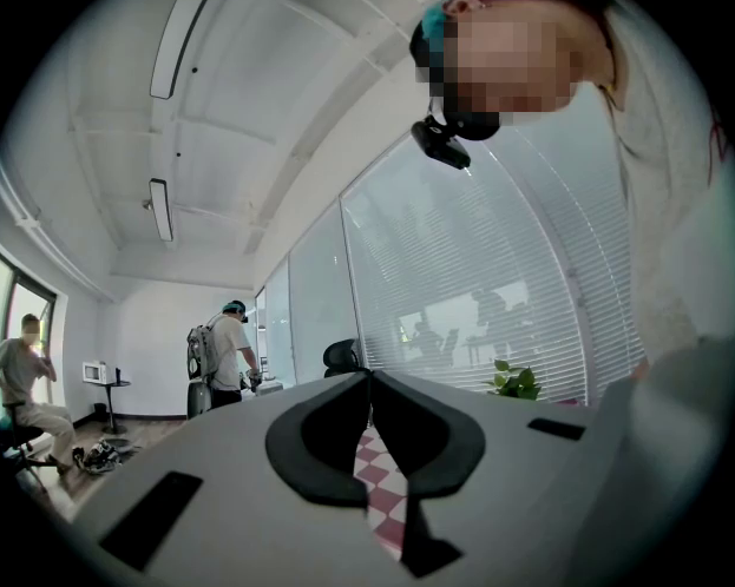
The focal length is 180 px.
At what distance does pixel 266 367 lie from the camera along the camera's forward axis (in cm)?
303.9

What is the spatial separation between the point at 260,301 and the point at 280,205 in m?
1.93

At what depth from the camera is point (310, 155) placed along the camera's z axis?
2.04 meters

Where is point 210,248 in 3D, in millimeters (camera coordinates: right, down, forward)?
(-3459, -986, 3113)

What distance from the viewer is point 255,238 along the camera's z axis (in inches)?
134.96

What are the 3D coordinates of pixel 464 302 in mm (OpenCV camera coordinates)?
(422, 40, 720)

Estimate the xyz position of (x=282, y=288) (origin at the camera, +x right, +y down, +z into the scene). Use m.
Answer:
(-1.128, -0.068, 2.234)

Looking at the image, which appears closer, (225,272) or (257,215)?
(257,215)

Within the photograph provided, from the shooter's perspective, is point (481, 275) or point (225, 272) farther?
point (225, 272)

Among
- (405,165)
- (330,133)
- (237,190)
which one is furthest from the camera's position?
(237,190)

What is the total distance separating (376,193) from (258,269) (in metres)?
3.19

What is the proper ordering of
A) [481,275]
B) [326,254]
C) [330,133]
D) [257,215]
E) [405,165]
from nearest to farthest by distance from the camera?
[481,275], [405,165], [326,254], [330,133], [257,215]

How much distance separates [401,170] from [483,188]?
56.3 centimetres

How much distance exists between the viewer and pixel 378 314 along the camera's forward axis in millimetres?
1059

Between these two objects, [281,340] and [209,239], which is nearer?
[281,340]

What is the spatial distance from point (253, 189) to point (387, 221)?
2495mm

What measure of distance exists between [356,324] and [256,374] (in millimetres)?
1223

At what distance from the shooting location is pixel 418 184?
3.001ft

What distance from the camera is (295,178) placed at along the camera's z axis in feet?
7.73

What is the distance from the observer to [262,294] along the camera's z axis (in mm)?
3251

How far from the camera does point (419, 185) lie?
35.74 inches

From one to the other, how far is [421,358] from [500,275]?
53.5cm

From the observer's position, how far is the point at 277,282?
2.39m
